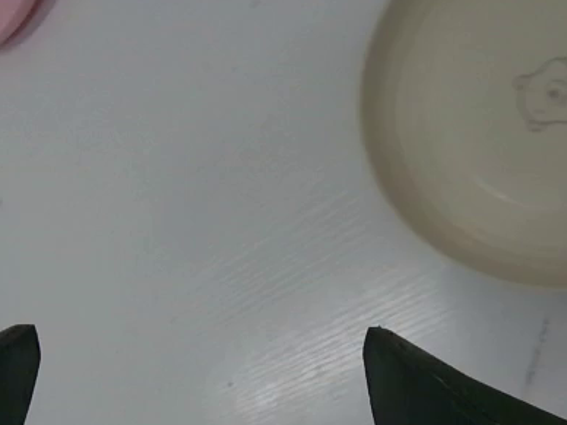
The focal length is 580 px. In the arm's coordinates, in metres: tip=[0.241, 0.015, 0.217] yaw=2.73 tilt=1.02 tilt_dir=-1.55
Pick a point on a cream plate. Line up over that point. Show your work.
Cream plate: pixel (518, 102)
Going straight down, the gripper lands at: (421, 305)
Error right in the image: about 0.049 m
Error up in the image: about 0.104 m
Image right, in the arm's axes = (cos(yaw), sin(yaw)) = (cos(2.73), sin(2.73)) = (-0.916, 0.400)
Image up, in the arm's axes = (-sin(yaw), cos(yaw)) = (-0.400, -0.916)
Move = error right * image right + error up * image up = 0.049 * (-0.916, 0.400) + 0.104 * (-0.400, -0.916) = (-0.086, -0.076) m
Goal = tip + move = (0.241, 0.015) + (-0.086, -0.076) = (0.155, -0.061) m
Length of the move = sqrt((-0.086)^2 + (-0.076)^2) = 0.115 m
Lined up before moving (within 0.02 m)? 0.115 >= 0.02, so no
